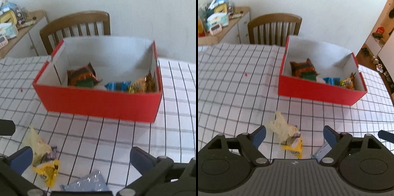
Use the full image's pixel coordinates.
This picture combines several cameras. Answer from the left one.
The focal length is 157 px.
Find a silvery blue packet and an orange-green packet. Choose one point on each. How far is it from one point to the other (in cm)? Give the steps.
Silvery blue packet: at (87, 183), depth ≈ 28.8 cm
Orange-green packet: at (82, 73), depth ≈ 41.2 cm
Difference across the image ≈ 24.4 cm
Depth difference = 41.2 - 28.8 = 12.4 cm
Straight-line distance = √(difference across the image² + depth difference²) = √(24.4² + 12.4²) = 27.4 cm
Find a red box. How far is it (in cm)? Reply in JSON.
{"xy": [100, 103], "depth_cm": 32.4}
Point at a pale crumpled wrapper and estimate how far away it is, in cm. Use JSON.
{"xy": [36, 145], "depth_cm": 31.5}
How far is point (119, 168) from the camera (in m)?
0.297
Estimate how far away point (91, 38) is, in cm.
42.7
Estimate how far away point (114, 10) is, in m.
0.913
